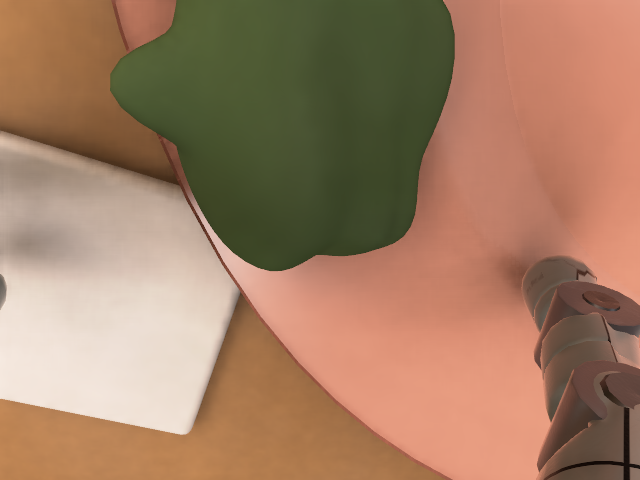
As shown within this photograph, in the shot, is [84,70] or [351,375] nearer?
[84,70]

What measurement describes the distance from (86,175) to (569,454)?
12.3 cm

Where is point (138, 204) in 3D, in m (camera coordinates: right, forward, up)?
(-0.049, 0.135, 0.010)

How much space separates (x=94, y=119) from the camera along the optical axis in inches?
5.16

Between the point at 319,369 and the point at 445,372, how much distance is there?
39 mm

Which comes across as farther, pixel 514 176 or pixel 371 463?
pixel 371 463

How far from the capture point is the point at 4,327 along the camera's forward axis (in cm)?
14.9

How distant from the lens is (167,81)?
86 mm

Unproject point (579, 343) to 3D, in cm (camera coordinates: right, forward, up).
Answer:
(5.0, 9.6, -2.0)

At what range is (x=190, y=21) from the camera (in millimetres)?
86

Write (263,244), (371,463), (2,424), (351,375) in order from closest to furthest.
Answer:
(263,244) < (351,375) < (2,424) < (371,463)

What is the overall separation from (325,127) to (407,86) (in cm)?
2.2

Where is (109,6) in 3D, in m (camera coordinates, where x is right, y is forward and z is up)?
(-0.050, 0.120, 0.056)

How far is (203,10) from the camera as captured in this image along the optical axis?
0.09 metres

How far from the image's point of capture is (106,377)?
6.32 inches

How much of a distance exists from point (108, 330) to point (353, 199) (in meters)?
0.09

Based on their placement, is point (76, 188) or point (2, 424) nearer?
point (76, 188)

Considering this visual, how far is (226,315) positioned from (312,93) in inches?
3.37

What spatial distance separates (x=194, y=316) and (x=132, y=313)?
18mm

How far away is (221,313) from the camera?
153 millimetres

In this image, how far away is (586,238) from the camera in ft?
0.50

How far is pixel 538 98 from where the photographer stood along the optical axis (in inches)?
5.19

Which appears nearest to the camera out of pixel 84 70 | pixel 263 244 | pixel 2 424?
pixel 263 244
